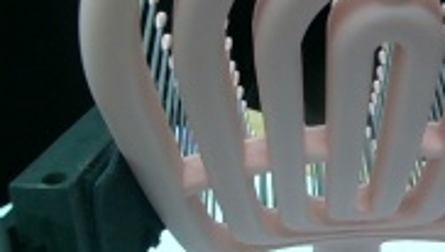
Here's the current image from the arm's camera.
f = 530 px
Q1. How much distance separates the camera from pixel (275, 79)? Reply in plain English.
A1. Close to 7.0 cm.

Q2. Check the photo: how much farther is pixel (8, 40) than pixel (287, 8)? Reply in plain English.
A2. Something like 98.9 cm.

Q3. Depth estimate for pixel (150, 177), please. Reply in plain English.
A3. 8.5 cm, roughly.

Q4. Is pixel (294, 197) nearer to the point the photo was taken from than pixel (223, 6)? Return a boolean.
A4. False

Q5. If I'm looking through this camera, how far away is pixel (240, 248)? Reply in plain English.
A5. About 10.5 cm from the camera.

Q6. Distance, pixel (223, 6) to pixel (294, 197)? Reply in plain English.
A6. About 3.7 cm apart.

